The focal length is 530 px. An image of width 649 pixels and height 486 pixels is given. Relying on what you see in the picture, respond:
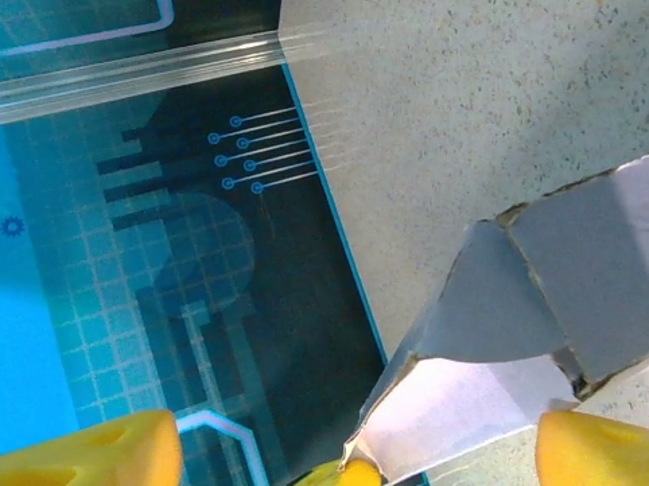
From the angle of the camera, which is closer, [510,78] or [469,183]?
[510,78]

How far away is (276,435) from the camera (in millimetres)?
734

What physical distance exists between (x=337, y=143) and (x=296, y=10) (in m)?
0.172

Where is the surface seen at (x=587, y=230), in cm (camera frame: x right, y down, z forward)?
(4.5, -0.2, 8.7)

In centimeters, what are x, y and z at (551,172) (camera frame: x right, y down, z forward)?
(12.0, -3.7, 27.3)

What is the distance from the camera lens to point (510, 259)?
8.7cm

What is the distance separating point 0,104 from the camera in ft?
2.471

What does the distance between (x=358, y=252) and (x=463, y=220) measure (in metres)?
0.319

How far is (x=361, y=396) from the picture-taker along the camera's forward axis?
76.4cm

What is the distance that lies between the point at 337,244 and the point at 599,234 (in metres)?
0.720

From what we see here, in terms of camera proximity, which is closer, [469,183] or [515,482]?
[469,183]

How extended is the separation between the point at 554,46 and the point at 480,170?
0.357 feet

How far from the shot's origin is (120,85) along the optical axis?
78.7cm

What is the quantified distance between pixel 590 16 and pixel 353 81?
0.327 meters

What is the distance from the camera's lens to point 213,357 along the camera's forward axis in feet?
2.435

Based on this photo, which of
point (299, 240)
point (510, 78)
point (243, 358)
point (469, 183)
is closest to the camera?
point (510, 78)

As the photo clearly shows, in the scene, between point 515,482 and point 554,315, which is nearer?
point 554,315

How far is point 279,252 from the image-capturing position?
78.8cm

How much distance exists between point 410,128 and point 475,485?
14.11 inches

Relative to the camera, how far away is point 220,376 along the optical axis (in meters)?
0.738

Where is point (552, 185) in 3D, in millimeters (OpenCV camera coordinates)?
(122, -31, 274)

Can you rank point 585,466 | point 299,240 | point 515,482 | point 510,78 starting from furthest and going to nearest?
point 299,240
point 515,482
point 510,78
point 585,466

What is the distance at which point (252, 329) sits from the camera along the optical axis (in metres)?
0.758
